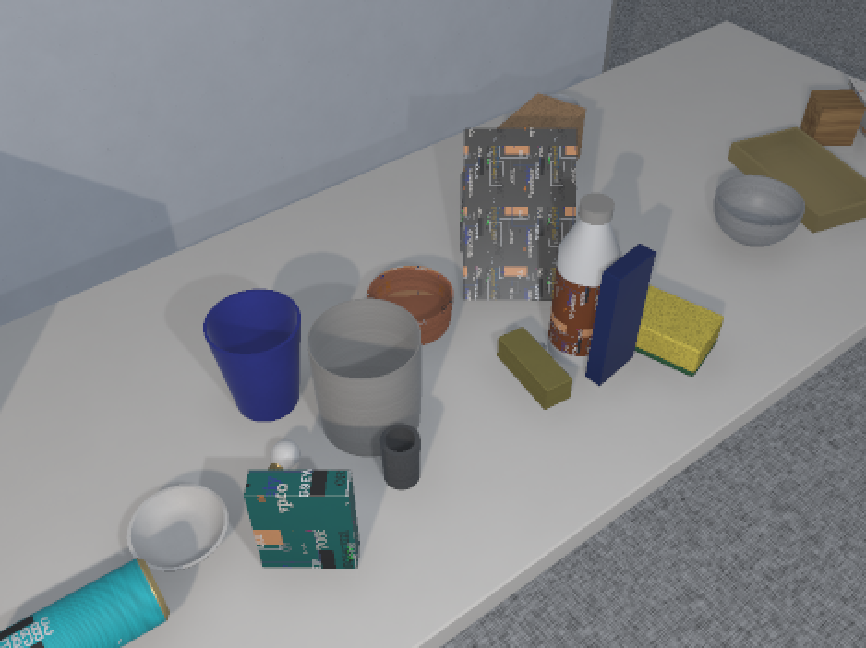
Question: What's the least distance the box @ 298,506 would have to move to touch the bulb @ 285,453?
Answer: 5.1 centimetres

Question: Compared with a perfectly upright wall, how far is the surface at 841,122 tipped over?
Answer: 0°

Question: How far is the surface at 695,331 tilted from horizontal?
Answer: 0°

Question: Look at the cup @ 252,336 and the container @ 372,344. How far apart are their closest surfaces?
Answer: 1.2 centimetres

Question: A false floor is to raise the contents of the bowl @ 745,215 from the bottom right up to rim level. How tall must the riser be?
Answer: 5.0 centimetres

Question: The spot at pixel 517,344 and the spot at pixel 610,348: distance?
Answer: 9.0 centimetres

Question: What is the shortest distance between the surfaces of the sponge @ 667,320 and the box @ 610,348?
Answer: 0.6 centimetres

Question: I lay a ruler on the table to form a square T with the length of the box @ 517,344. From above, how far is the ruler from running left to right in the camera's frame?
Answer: 30°

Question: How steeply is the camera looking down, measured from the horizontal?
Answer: 45°

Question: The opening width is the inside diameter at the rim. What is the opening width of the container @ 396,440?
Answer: 2.6 centimetres

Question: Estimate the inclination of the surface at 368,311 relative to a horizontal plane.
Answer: 90°

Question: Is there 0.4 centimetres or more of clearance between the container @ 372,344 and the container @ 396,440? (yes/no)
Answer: Yes

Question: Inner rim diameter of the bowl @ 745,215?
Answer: 9.4 centimetres

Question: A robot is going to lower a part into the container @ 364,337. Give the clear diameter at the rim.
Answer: 9.6 centimetres

